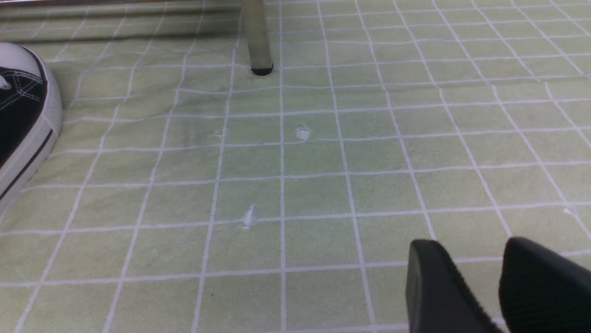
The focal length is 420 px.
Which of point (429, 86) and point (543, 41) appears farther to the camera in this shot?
point (543, 41)

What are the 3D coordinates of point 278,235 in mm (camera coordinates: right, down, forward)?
(-17, 39, 268)

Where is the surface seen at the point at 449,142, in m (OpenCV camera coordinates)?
(0.113, -0.025, 0.328)

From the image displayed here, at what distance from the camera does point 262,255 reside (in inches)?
10.14

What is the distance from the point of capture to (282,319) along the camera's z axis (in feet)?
0.747

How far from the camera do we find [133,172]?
313mm

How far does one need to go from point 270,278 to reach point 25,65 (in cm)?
27.6

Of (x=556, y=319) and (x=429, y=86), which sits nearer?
(x=556, y=319)

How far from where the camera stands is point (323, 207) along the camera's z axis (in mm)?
284

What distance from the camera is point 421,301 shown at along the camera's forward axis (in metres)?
0.087

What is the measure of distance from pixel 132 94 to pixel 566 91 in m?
0.391

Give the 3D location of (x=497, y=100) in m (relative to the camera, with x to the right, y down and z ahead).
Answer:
(0.168, -0.064, 0.366)

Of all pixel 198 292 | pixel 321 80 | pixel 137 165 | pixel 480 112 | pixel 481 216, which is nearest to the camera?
pixel 198 292

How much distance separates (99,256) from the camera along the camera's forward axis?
0.260 m

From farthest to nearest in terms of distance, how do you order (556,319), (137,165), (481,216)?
(137,165), (481,216), (556,319)

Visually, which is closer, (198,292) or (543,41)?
(198,292)

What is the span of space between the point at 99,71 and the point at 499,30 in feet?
1.380

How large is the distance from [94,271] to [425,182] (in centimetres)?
22.2

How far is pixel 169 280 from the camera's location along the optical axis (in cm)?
24.7

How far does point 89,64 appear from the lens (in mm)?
429

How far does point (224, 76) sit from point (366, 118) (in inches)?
5.82

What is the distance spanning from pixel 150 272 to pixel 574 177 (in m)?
0.292

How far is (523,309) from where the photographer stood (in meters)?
0.097
